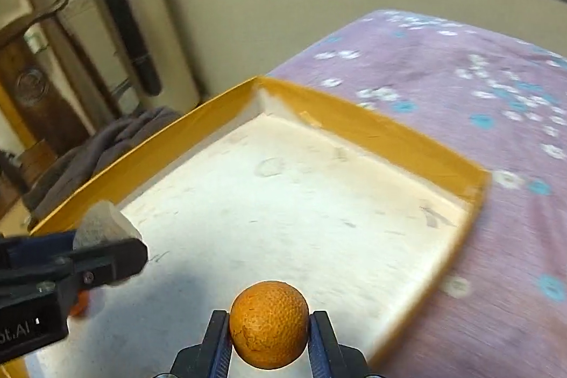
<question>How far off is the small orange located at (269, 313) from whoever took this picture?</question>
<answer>10.6 cm.</answer>
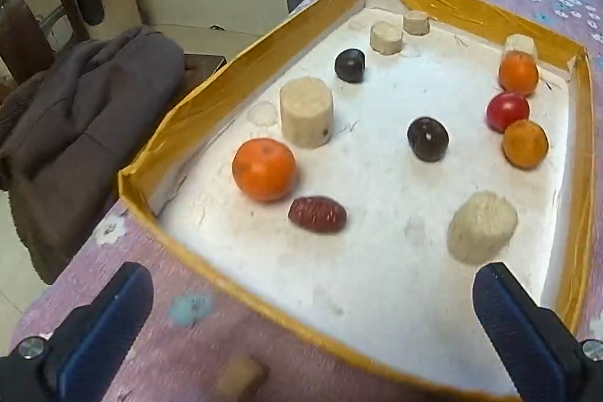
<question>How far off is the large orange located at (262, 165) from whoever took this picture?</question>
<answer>20.0 cm.</answer>
